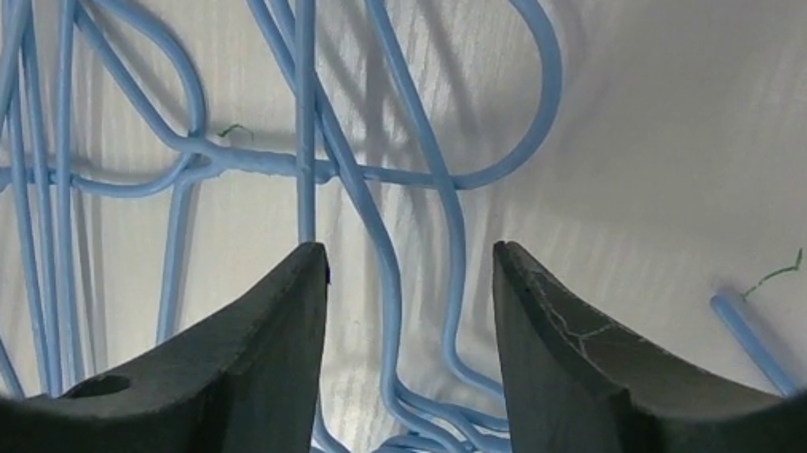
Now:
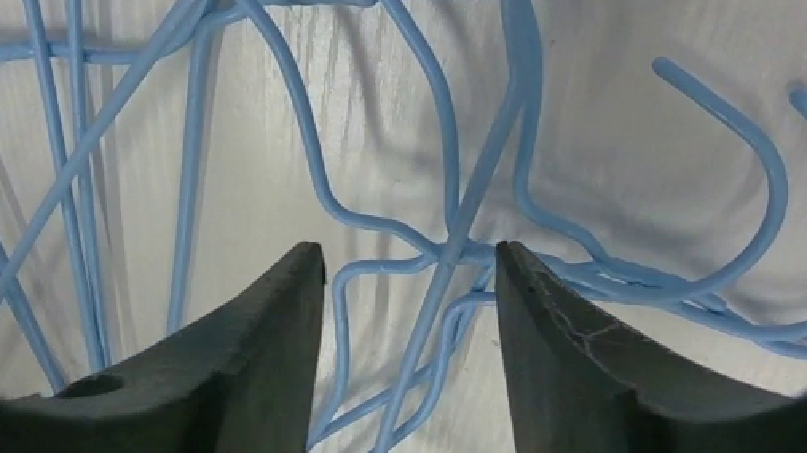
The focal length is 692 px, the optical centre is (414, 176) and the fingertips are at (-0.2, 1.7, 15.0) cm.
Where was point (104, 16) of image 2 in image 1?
[96, 153]
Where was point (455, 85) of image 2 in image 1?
[405, 257]
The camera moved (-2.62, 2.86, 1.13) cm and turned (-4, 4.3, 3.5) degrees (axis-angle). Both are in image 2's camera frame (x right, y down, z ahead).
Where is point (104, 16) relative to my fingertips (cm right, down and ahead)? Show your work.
Same point in image 1: (96, 153)
Lens distortion: small
Without the rotation = (96, 153) rotated by (4, -4.3, -3.5) degrees = (27, 125)
Disparity in y = 125 - 16 = 109 px
Pixels from centre = 125 - 176 = -51 px
Depth = (focal length * move down - pixels from centre * move ahead) / disparity = (692 * 2.86 - (-51) * 1.13) / 109 = (1979.12 - (-57.63)) / 109 = 2036.75 / 109 = 18.7 cm
Right of the camera = (x - centre x) * depth / focal length = (104 - 414) * 18.7 / 692 = -8.4 cm
Down from the camera = (y - centre y) * depth / focal length = (16 - 176) * 18.7 / 692 = -4.3 cm
From the fingertips = (right, down, depth) - fingertips = (-8.4, -4.3, 18.7) - (-0.2, 1.7, 15.0) = (-8.2, -6.0, 3.7) cm
Between the fingers? no
